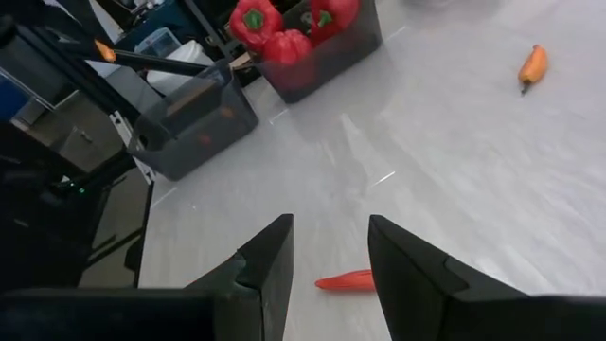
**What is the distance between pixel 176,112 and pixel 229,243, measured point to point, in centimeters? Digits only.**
31.4

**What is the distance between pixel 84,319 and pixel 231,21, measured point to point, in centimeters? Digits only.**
48.9

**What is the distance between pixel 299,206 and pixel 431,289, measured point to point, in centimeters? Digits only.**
27.1

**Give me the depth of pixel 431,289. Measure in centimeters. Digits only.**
6.3

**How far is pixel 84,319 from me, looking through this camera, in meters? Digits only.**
0.035

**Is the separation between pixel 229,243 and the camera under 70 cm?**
Yes

